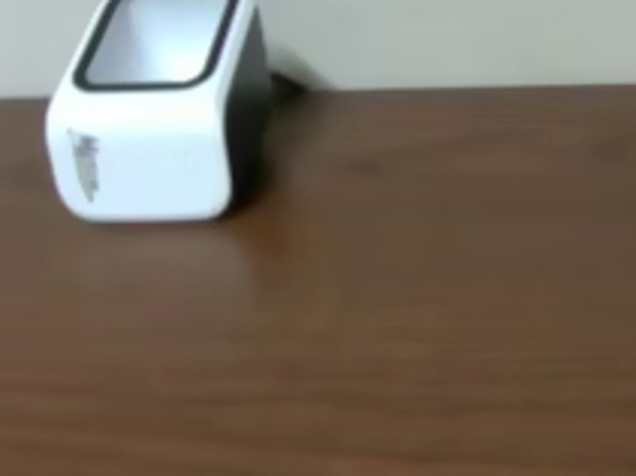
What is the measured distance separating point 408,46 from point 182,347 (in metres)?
0.262

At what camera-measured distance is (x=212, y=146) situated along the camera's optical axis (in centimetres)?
48.4

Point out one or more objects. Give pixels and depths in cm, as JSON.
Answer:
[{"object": "scanner", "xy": [155, 106], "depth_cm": 48.7}]

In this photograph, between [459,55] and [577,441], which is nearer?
[577,441]

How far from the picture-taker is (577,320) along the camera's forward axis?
15.29 inches

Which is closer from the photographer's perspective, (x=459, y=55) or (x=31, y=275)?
(x=31, y=275)

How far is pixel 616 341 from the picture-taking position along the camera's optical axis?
37.2cm

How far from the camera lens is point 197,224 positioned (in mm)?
511

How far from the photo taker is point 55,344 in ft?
1.447

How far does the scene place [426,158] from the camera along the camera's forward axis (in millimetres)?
534

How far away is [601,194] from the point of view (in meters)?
0.471

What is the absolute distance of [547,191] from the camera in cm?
48.3

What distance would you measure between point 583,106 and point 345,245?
186 millimetres

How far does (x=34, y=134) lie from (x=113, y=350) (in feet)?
0.814

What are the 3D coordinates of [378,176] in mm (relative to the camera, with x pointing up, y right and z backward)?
(33, 34, -525)

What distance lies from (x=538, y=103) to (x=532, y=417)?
27.2 centimetres

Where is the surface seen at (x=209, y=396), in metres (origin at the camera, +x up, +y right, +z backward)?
(-0.060, -0.038, -0.393)
